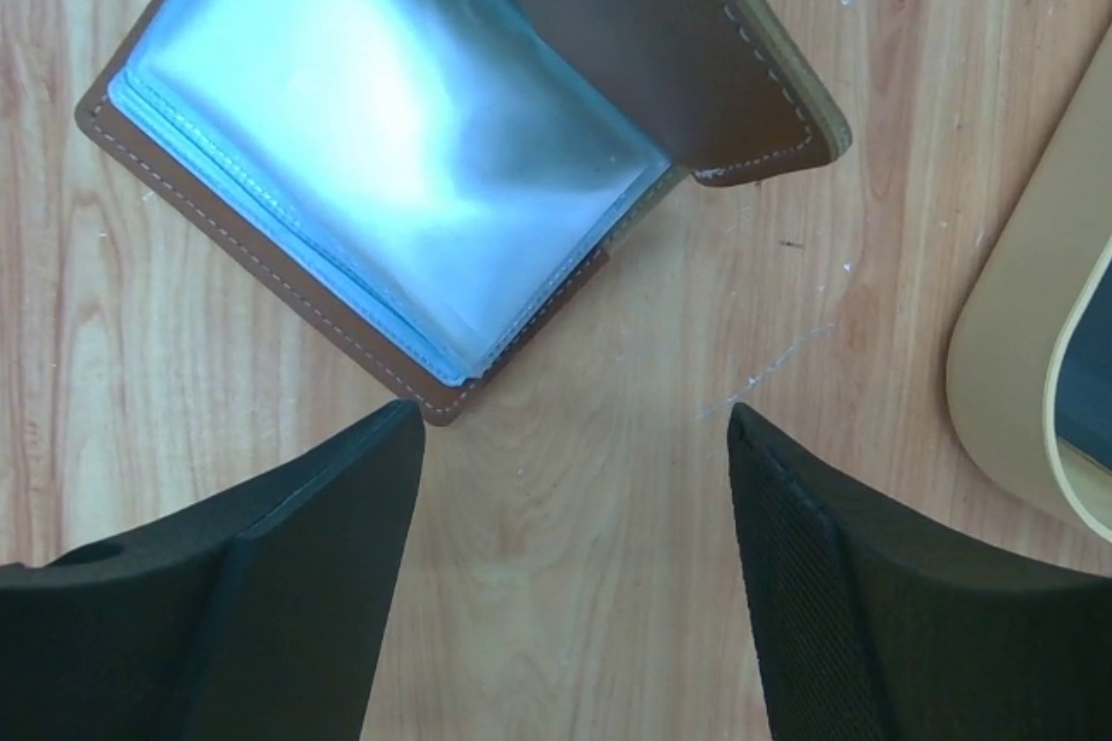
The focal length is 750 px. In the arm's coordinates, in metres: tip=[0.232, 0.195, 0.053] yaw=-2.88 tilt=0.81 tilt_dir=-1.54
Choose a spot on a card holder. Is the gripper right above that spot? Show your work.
Card holder: pixel (417, 154)
Spot straight below the gripper: (537, 388)
Gap right in the image ≈ -0.028 m
Gap up in the image ≈ 0.052 m
Image right, in the arm's axes = (cos(yaw), sin(yaw)) = (cos(-2.88), sin(-2.88)) = (-0.966, -0.259)
Image up, in the arm's axes = (-sin(yaw), cos(yaw)) = (0.259, -0.966)
Move = gap right × image right + gap up × image up = -0.028 × (-0.966, -0.259) + 0.052 × (0.259, -0.966) = (0.041, -0.043) m
Target = tip + move = (0.232, 0.195) + (0.041, -0.043) = (0.273, 0.152) m
Distance to move = √(0.041² + (-0.043)²) = 0.059 m
Lined up (within 0.02 m)? 0.059 ≥ 0.02, so no
